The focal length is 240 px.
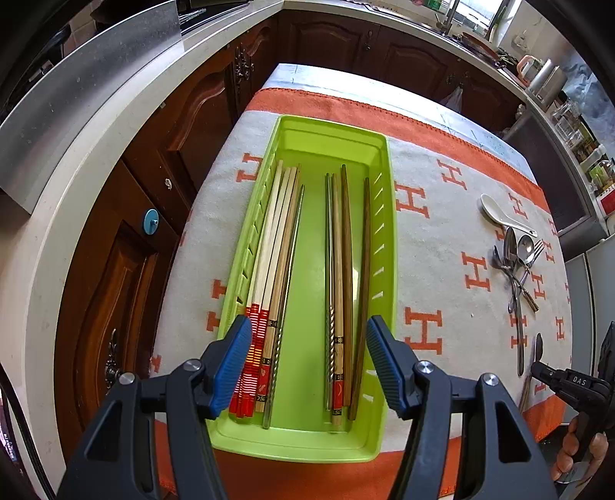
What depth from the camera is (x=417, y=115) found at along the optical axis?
328 mm

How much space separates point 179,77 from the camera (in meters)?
0.201

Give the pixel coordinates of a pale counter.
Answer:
(46, 231)

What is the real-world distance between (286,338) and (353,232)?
0.382ft

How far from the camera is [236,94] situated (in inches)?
17.79

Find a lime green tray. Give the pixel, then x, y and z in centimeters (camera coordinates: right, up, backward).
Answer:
(379, 139), at (7.9, 13.2, -22.3)

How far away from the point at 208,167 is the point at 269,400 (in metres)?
0.448

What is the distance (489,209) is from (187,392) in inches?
15.14

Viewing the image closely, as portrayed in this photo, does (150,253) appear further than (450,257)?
Yes

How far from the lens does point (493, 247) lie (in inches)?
9.30

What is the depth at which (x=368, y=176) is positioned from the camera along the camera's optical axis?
0.250m

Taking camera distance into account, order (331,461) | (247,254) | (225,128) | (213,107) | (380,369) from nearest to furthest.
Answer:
(380,369) < (331,461) < (247,254) < (213,107) < (225,128)

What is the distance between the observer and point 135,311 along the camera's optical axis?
27.0 cm

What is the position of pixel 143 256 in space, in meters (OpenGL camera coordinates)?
(-0.237, 0.006, -0.286)

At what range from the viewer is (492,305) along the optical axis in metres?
0.216

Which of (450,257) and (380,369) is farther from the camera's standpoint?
(450,257)

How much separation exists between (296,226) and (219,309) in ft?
0.329

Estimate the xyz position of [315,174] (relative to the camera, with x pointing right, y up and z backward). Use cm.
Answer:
(1.1, 9.2, -24.2)

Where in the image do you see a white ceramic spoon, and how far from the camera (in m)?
(504, 215), 0.261 m

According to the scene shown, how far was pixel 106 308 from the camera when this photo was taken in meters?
0.203
